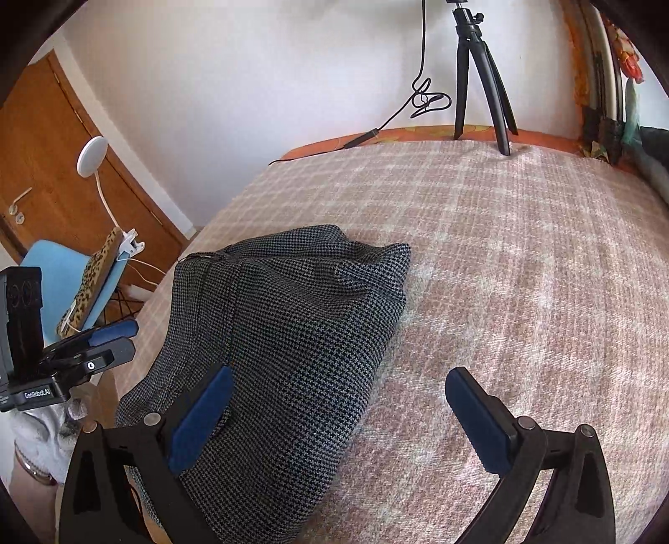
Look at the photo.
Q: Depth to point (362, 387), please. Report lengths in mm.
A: Approximately 136 mm.
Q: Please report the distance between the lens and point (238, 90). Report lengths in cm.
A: Approximately 45 cm.
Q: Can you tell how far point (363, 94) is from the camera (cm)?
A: Approximately 36 cm.
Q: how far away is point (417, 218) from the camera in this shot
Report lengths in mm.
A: Approximately 222 mm.
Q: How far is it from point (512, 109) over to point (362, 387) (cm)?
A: Approximately 43 cm.
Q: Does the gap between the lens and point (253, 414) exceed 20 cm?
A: No.
